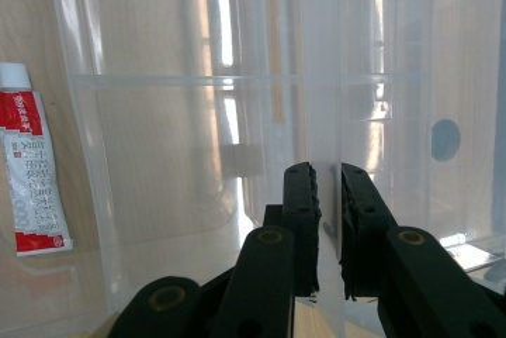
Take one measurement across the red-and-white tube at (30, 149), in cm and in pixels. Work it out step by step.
Physical size: about 13.6 cm
Edge pixels: (19, 64), (45, 252)
Size in the image = sqrt((45 - 19)^2 + (252 - 64)^2) = 190 px
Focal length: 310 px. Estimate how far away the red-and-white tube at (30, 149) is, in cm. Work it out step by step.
Depth = focal length * physical size / size in the image = 310 * 13.6 / 190 = 22.2 cm
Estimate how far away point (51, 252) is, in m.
0.231
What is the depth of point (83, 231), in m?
0.237
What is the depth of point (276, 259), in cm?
6.2
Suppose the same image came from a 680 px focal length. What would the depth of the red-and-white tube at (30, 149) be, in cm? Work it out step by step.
Depth = focal length * physical size / size in the image = 680 * 13.6 / 190 = 48.7 cm
